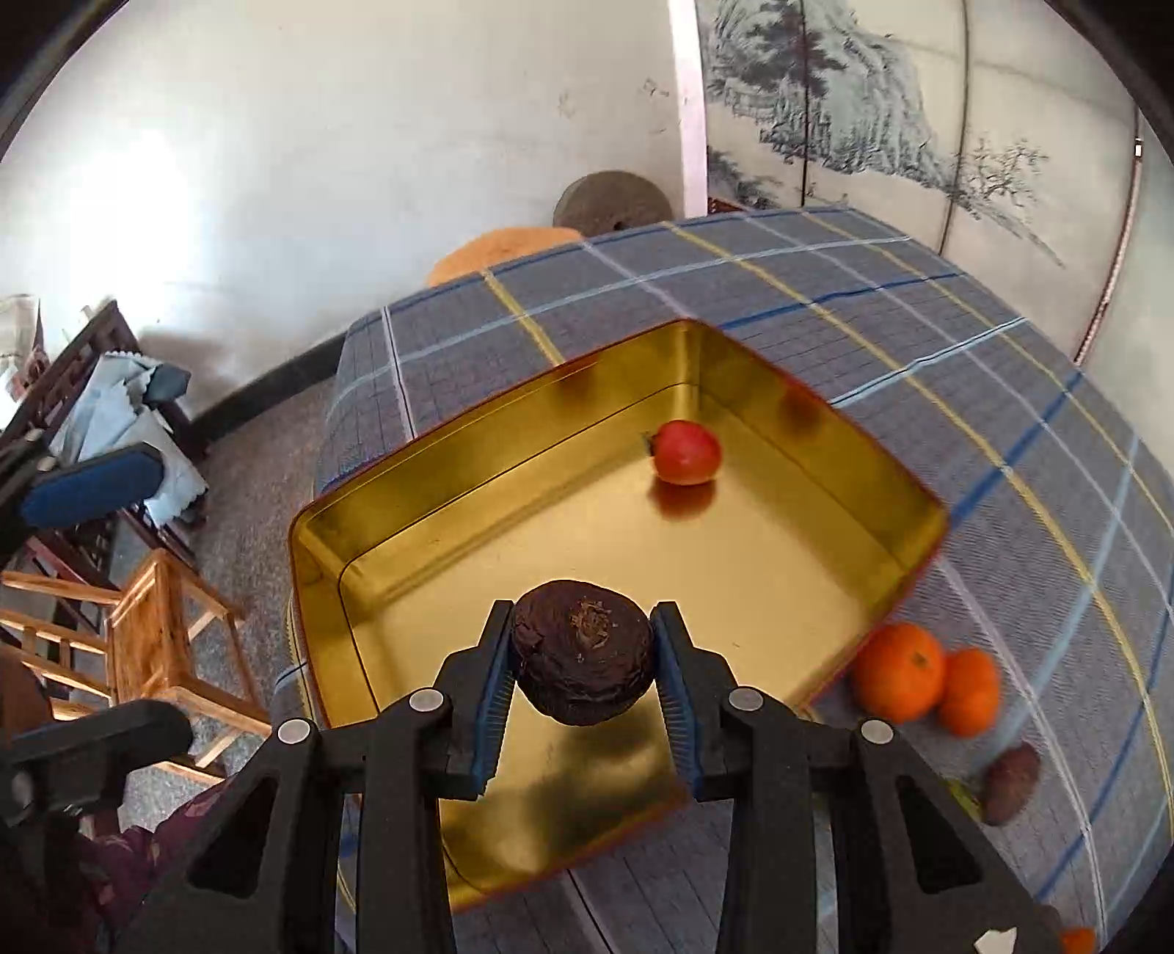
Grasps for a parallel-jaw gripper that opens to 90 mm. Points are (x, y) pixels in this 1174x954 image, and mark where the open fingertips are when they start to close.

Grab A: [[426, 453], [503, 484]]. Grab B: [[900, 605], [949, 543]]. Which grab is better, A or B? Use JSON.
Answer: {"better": "A", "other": "finger_hits_object"}

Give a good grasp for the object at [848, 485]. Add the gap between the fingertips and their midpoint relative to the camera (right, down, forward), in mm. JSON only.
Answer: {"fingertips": [[835, 605], [916, 629]], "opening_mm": 40, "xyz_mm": [116, 48, 148]}

